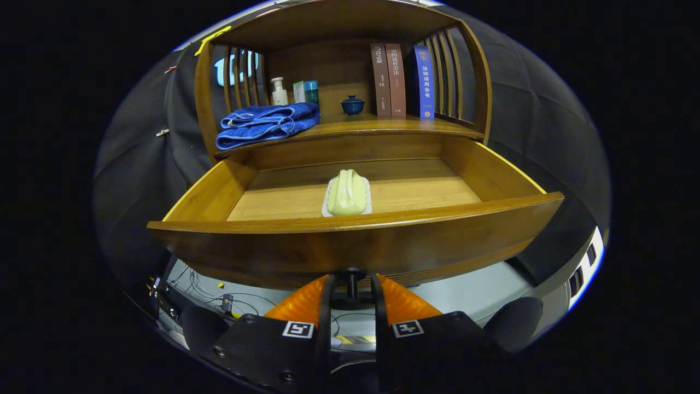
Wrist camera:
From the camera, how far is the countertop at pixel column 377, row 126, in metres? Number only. 0.289
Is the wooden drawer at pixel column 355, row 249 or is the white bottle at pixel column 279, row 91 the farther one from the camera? white bottle
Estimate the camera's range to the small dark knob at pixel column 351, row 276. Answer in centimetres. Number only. 12.3
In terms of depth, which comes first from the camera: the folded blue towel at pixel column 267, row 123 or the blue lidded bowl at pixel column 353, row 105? folded blue towel
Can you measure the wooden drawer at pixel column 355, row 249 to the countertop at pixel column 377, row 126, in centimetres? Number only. 26.3
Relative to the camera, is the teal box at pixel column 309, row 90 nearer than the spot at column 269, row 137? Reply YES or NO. NO.
